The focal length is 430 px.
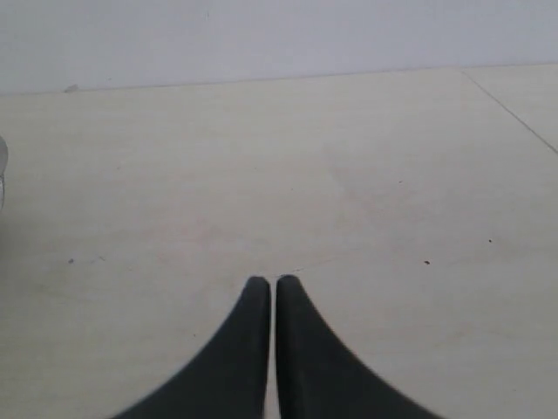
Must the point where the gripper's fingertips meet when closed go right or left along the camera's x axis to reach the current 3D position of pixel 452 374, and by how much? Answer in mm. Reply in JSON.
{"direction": "right", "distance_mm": 112}

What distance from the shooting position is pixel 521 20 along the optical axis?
64.8 centimetres

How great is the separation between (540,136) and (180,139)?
0.426 m

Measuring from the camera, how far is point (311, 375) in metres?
0.071

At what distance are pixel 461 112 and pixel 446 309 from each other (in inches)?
13.09

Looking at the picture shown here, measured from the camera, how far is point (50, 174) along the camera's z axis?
1.509ft

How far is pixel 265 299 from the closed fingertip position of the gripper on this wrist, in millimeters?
19

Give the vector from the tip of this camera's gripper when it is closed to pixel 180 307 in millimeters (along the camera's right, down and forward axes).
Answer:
(-71, 54, 199)

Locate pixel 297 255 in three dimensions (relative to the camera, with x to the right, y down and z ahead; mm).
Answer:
(17, 54, 360)

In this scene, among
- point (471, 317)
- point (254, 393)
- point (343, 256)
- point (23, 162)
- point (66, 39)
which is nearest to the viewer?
point (254, 393)

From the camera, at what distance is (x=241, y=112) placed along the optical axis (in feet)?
1.866

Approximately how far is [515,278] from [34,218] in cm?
41.7

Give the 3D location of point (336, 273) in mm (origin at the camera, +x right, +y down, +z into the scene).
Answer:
(47, 66, 343)

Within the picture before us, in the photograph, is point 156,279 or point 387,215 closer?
point 156,279

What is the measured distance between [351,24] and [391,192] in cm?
31.1

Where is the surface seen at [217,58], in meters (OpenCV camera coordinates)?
(-0.088, -0.193, 0.631)

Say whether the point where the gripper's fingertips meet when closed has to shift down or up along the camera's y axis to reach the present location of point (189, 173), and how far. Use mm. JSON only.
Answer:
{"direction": "up", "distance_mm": 51}

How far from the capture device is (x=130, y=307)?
320 millimetres

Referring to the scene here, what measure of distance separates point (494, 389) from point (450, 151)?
28.2cm

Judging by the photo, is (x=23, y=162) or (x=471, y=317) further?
(x=23, y=162)

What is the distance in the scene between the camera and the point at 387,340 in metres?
0.295

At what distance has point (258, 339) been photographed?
3.31 inches

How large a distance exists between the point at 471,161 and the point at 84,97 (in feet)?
1.687

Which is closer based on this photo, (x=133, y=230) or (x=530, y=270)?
(x=530, y=270)

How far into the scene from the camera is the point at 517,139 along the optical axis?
505mm

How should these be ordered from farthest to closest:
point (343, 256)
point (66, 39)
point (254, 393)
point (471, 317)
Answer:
1. point (66, 39)
2. point (343, 256)
3. point (471, 317)
4. point (254, 393)

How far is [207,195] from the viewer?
42.8 cm
